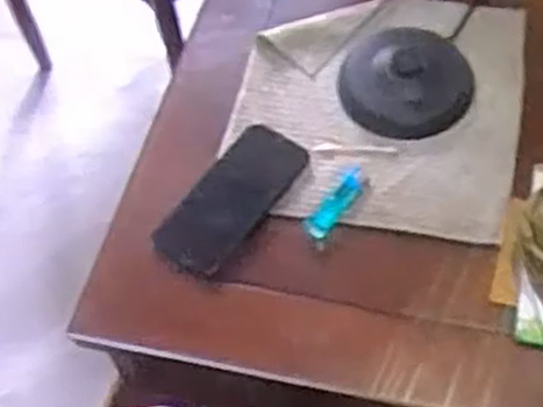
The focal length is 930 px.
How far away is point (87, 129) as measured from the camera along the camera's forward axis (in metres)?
1.80

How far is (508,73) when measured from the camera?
923 millimetres

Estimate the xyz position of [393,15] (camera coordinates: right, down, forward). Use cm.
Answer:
(13.0, -20.1, 98.1)

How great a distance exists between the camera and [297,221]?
2.867 feet

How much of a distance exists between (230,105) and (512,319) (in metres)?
0.35

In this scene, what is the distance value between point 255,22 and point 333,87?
134 millimetres

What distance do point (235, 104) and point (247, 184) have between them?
0.09 m

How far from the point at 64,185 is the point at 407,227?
0.92 m

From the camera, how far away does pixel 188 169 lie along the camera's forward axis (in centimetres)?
95.3

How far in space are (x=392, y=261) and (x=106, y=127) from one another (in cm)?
101.9

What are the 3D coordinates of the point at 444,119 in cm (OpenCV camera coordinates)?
(17.0, -8.3, 90.2)

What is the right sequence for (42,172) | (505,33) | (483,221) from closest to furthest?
(483,221)
(505,33)
(42,172)

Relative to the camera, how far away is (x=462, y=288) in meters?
0.79

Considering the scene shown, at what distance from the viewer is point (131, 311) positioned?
0.91m

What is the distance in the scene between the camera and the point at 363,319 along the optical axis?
2.710ft

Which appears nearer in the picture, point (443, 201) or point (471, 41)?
point (443, 201)

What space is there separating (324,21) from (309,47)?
1.32 inches

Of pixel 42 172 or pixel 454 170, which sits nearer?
pixel 454 170

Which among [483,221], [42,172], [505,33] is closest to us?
[483,221]

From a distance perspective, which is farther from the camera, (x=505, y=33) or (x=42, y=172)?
(x=42, y=172)

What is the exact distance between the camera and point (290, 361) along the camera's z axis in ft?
2.83

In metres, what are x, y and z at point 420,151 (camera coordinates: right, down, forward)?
(0.145, -0.050, 0.895)

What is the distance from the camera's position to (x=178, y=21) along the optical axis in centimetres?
131.5
